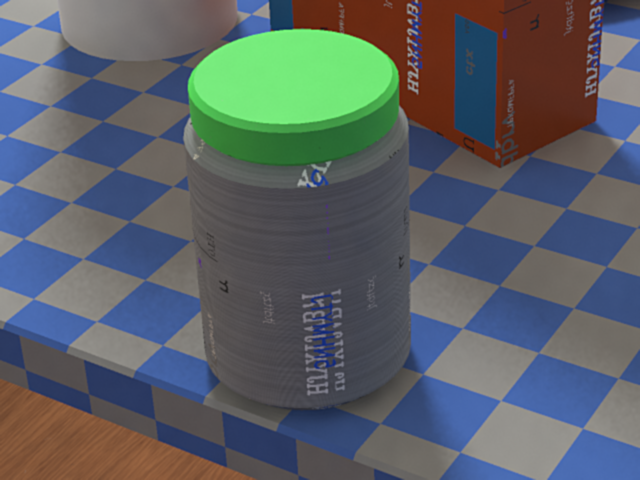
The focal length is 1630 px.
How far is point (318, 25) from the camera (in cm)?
74.7
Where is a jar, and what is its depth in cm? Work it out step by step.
Position in the image: (300, 217)
Opposite edges: (295, 30), (299, 409)
Span in pixels = √((299 − 295)² + (409 − 30)²) = 379 px
Actual span ≈ 12.7 cm
Distance from the camera = focal length × actual span / span in pixels = 1630 × 12.7 / 379 = 54.6 cm
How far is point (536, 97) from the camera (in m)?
0.676
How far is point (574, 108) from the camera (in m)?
0.696
